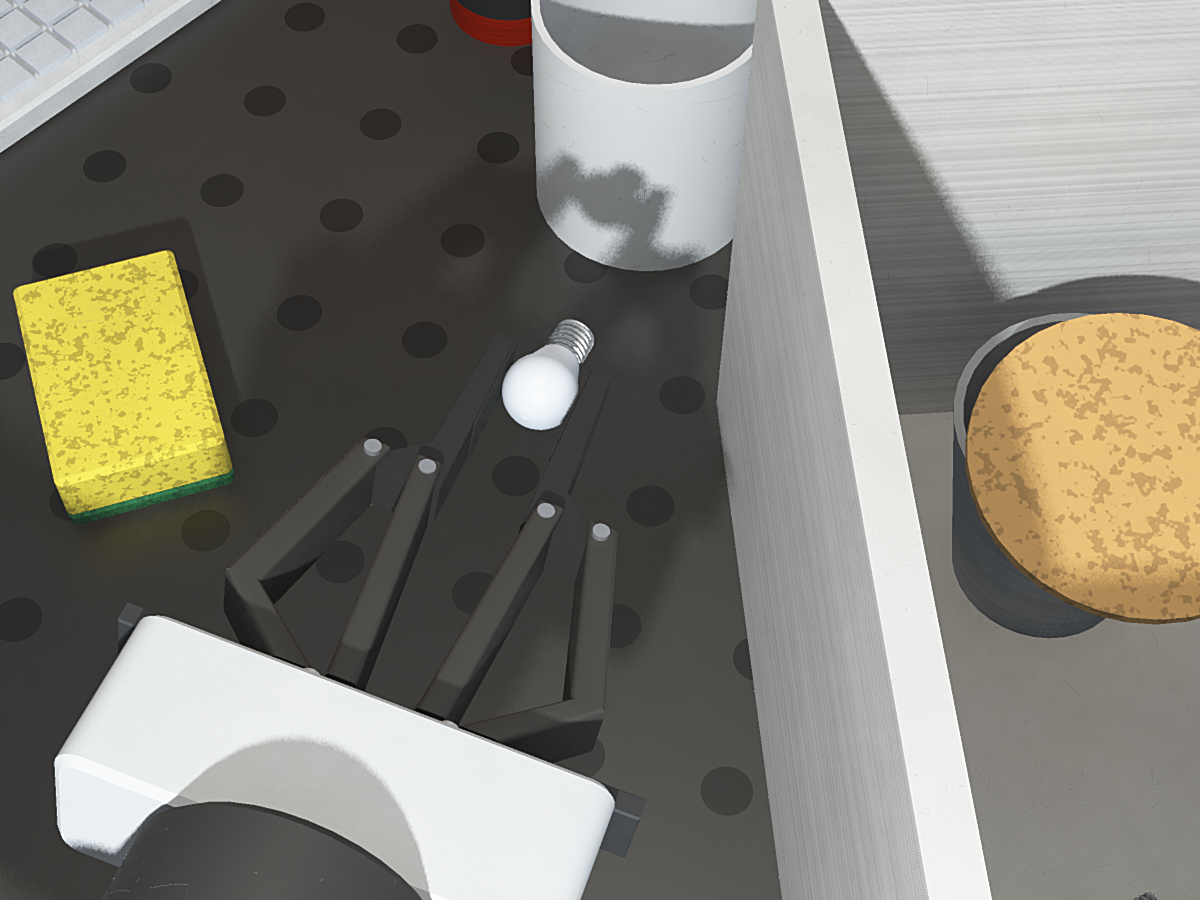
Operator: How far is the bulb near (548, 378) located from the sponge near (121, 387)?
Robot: 0.220 m.
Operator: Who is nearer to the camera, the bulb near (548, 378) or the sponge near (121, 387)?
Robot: The bulb.
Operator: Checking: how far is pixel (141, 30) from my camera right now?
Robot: 0.804 m.
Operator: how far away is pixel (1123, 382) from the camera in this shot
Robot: 0.604 m.
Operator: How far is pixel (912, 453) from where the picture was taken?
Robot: 0.704 m.
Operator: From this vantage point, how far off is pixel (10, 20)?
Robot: 0.800 m.
